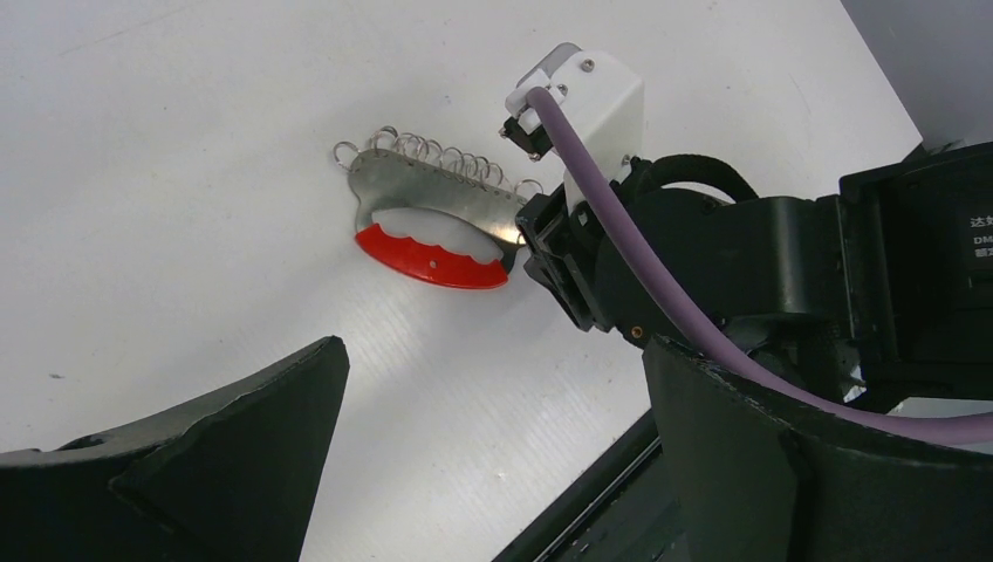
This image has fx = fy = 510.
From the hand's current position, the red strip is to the left.
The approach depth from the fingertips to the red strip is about 17.3 centimeters.
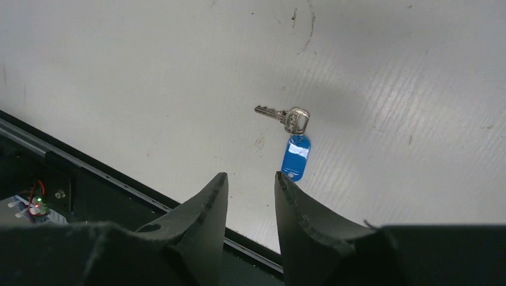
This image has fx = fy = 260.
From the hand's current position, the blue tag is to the right.
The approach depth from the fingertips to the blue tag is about 7.4 centimeters.
